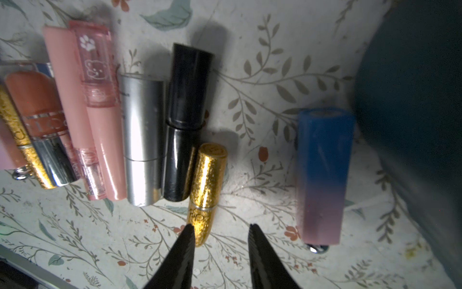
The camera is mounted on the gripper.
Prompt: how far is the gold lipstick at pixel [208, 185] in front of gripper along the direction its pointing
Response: The gold lipstick at pixel [208, 185]: 1.2 cm.

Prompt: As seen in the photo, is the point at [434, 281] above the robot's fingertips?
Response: Nope.

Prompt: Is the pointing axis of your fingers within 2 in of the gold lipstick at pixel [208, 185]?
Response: yep

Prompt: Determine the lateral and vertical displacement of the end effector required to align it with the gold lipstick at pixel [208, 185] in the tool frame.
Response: You'd move 1.0 cm left and 2.4 cm up.

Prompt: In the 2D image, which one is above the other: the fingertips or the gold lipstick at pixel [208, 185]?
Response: The gold lipstick at pixel [208, 185] appears above the fingertips in the 2D image.

